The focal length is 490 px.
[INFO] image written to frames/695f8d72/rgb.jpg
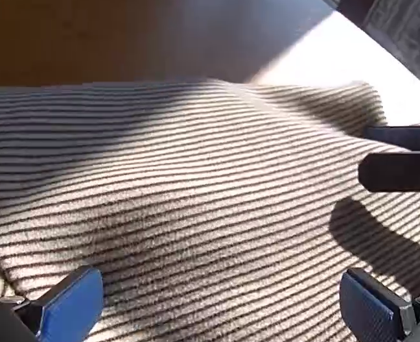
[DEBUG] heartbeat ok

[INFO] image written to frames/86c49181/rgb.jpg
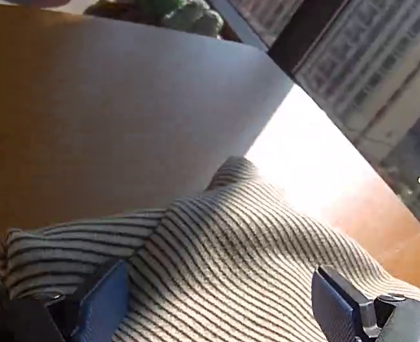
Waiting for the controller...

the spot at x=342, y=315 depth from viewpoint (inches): 5
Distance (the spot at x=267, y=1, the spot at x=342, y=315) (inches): 61
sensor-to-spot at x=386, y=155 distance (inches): 48
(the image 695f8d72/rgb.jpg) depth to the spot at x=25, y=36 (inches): 12
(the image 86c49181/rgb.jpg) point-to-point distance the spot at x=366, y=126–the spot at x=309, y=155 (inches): 37
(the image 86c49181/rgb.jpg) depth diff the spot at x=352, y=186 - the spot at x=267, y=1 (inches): -45
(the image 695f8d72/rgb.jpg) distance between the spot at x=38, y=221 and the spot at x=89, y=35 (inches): 9
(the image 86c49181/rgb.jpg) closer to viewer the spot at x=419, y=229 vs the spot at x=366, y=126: spot at x=419, y=229
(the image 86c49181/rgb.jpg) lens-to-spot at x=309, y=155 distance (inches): 15
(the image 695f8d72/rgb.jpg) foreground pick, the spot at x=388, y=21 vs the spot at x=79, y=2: spot at x=79, y=2
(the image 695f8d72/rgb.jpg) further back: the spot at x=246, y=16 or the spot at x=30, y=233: spot at x=246, y=16
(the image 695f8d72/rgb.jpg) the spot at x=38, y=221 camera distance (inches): 5
